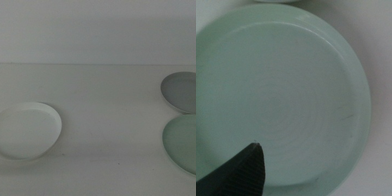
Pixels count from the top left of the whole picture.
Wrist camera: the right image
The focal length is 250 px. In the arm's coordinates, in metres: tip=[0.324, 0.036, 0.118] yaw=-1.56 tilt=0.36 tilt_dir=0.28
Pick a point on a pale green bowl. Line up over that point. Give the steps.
Pale green bowl: pixel (268, 98)
Going straight down, the gripper lands at: (344, 130)
Gap right in the picture ≈ -0.073 m
Gap up in the picture ≈ 0.030 m
Picture right, in the arm's axes = (cos(yaw), sin(yaw)) = (cos(-1.56), sin(-1.56)) = (0.011, -1.000)
Picture up, in the arm's axes = (-sin(yaw), cos(yaw)) = (1.000, 0.011)
Move = gap right × picture right + gap up × picture up = -0.073 × (0.011, -1.000) + 0.030 × (1.000, 0.011) = (0.029, 0.073) m
Target = tip + move = (0.324, 0.036) + (0.029, 0.073) = (0.353, 0.109) m
Length of the move = √(0.029² + 0.073²) = 0.079 m
Already lined up (within 0.02 m)? 0.079 ≥ 0.02, so no
